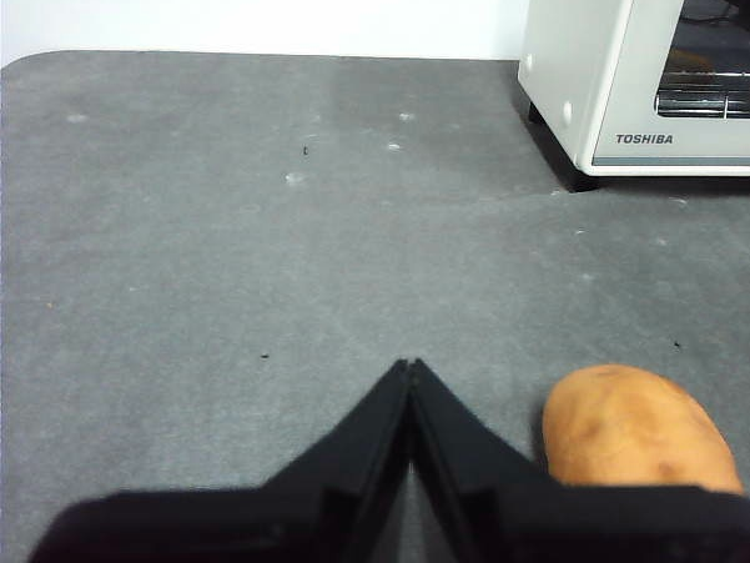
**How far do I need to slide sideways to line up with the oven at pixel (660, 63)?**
Looks like 16.2 centimetres to the right.

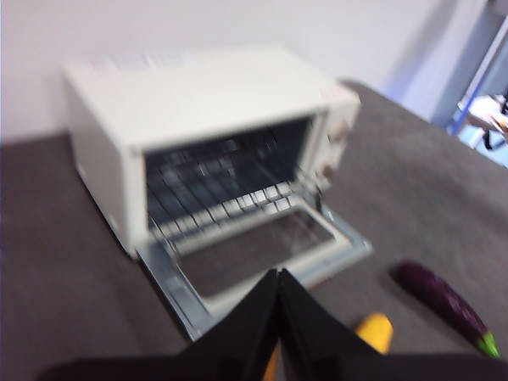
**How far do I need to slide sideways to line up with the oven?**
Looks like 7.4 centimetres to the left.

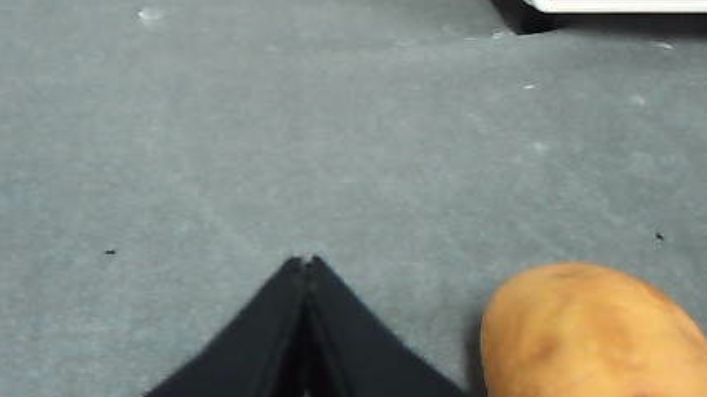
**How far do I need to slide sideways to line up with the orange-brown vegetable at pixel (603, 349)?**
Looks like 7.3 centimetres to the right.

